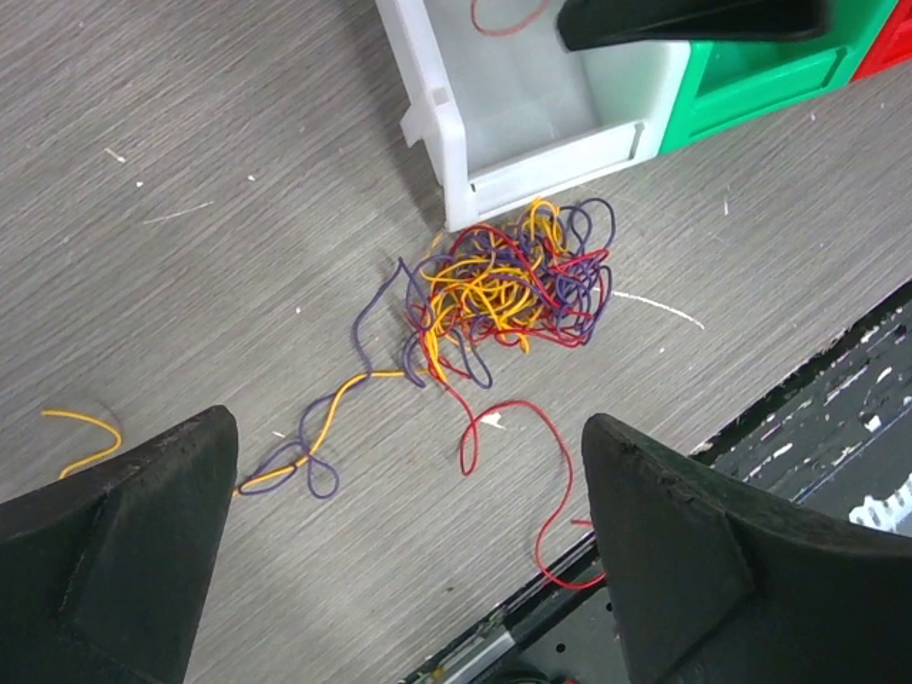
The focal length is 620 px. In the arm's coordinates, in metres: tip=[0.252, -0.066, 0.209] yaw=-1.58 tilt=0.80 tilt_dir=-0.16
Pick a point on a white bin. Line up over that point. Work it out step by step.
White bin: at (532, 114)
Spot straight below the gripper: (356, 348)
Error right in the image ≈ 0.097 m
Error up in the image ≈ 0.129 m
Image right, in the arm's axes = (cos(yaw), sin(yaw)) = (cos(-1.58), sin(-1.58)) = (-0.009, -1.000)
Image up, in the arm's axes = (-sin(yaw), cos(yaw)) = (1.000, -0.009)
Move = error right × image right + error up × image up = 0.097 × (-0.009, -1.000) + 0.129 × (1.000, -0.009) = (0.128, -0.098) m
Goal = tip + move = (0.252, -0.066) + (0.128, -0.098) = (0.380, -0.164) m
Length of the move = √(0.128² + (-0.098)²) = 0.161 m
Lined up before moving (within 0.02 m)? 0.161 ≥ 0.02, so no
